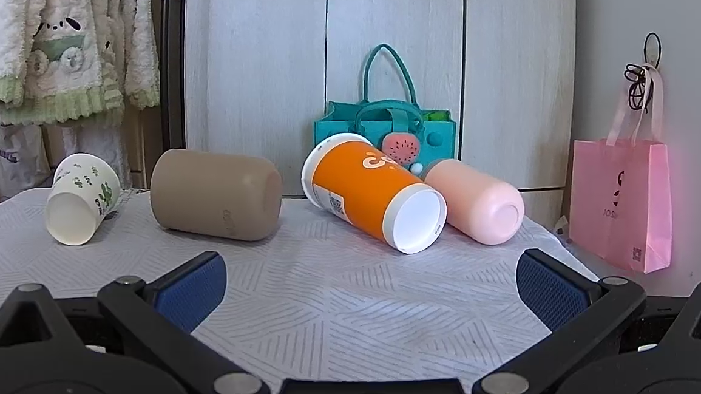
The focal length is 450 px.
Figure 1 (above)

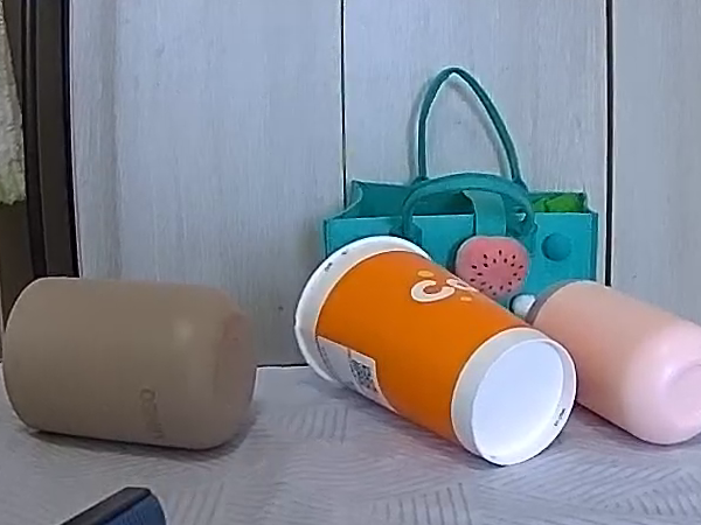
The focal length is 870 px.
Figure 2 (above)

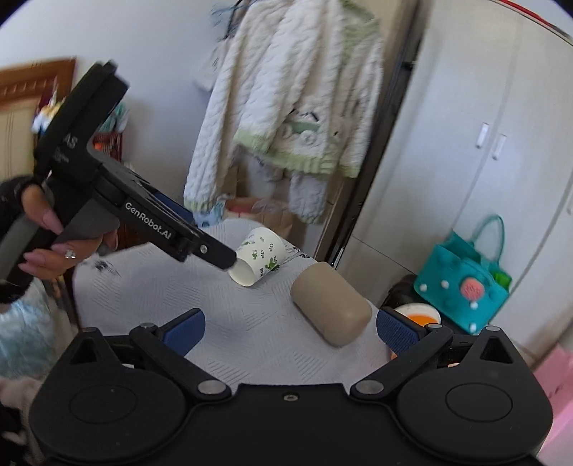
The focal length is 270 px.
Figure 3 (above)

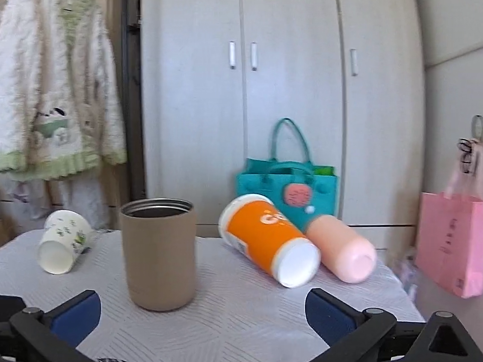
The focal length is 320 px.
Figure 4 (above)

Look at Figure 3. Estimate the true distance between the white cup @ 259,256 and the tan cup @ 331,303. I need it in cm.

Around 13 centimeters.

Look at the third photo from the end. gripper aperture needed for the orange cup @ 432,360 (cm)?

Somewhere near 7 centimeters.

